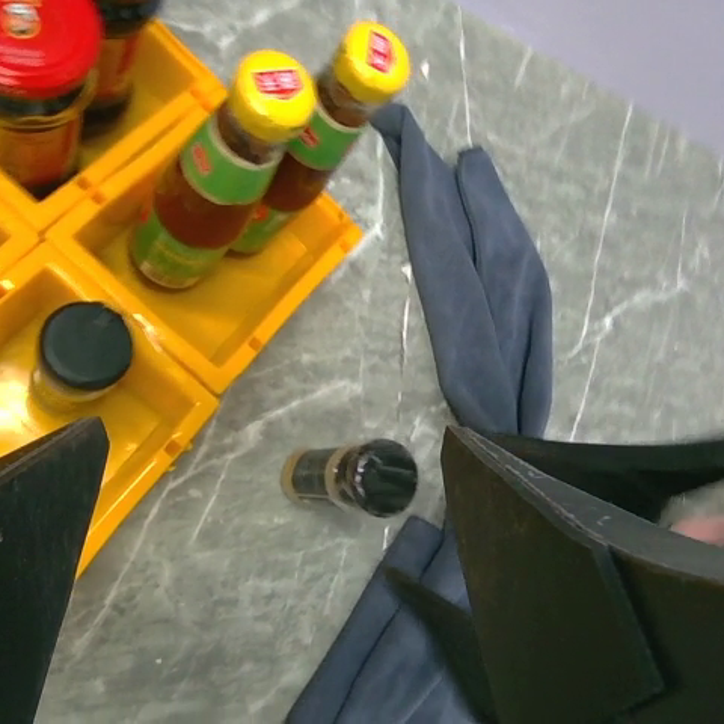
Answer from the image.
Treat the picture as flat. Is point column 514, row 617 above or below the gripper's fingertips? Below
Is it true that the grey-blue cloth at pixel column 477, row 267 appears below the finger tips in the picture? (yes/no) No
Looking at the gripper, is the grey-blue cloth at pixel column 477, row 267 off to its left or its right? Right
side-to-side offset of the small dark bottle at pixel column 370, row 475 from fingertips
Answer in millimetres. Right by 43 millimetres
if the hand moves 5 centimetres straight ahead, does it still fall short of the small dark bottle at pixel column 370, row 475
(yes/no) Yes
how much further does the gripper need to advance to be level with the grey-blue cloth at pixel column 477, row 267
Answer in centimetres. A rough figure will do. 30 centimetres
